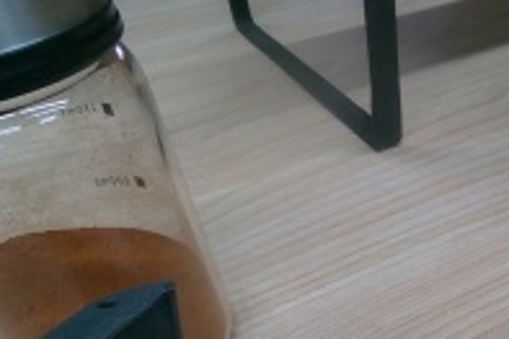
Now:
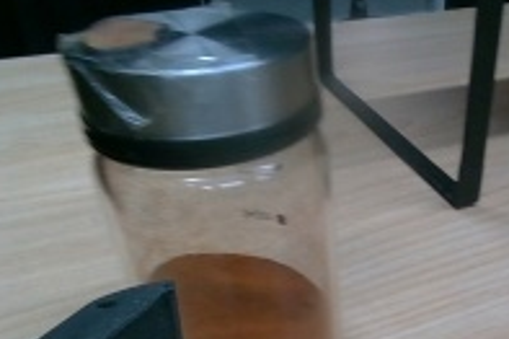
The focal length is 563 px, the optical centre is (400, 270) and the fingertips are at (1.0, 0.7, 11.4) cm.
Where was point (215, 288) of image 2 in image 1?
[63, 272]
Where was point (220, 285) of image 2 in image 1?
[68, 268]
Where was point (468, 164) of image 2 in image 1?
[381, 96]
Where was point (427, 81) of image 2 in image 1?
[356, 17]
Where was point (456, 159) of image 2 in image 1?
[370, 93]
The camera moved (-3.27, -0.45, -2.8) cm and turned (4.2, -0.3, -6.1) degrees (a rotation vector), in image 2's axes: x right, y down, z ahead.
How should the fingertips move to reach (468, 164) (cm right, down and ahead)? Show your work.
Same point in image 1: (381, 96)
Lens distortion: small
With the camera's turn undone = (381, 96) rotated by (-4.2, 0.3, 6.1) degrees = (400, 139)
Shift in x = 400 - 468 = -68 px
Pixels from centre = 400 - 400 = 0 px
Depth = (focal length * move right - pixels from centre * move ahead) / shift = (563 * (-3.27) - 0 * (-2.8)) / (-68) = (-1841.01 - 0) / (-68) = -1841.01 / (-68) = 27.1 cm
Right of the camera = (x - centre x) * depth / focal length = (468 - 400) * 27.1 / 563 = 3.3 cm
Down from the camera = (y - centre y) * depth / focal length = (164 - 270) * 27.1 / 563 = -5.1 cm
From the fingertips = (right, down, depth) - fingertips = (3.3, -5.1, 27.1) - (1.0, 0.7, 11.4) = (2.3, -5.8, 15.7) cm
Between the fingers? no
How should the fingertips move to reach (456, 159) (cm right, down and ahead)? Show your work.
Same point in image 1: (370, 93)
Lens distortion: small
With the camera's turn undone = (370, 93) rotated by (-4.2, 0.3, 6.1) degrees = (390, 135)
Shift in x = 390 - 456 = -66 px
Pixels from centre = 390 - 400 = -10 px
Depth = (focal length * move right - pixels from centre * move ahead) / shift = (563 * (-3.27) - (-10) * (-2.8)) / (-66) = (-1841.01 - 28) / (-66) = -1869.01 / (-66) = 28.3 cm
Right of the camera = (x - centre x) * depth / focal length = (456 - 400) * 28.3 / 563 = 2.8 cm
Down from the camera = (y - centre y) * depth / focal length = (159 - 270) * 28.3 / 563 = -5.6 cm
From the fingertips = (right, down, depth) - fingertips = (2.8, -5.6, 28.3) - (1.0, 0.7, 11.4) = (1.8, -6.3, 16.9) cm
Between the fingers? no
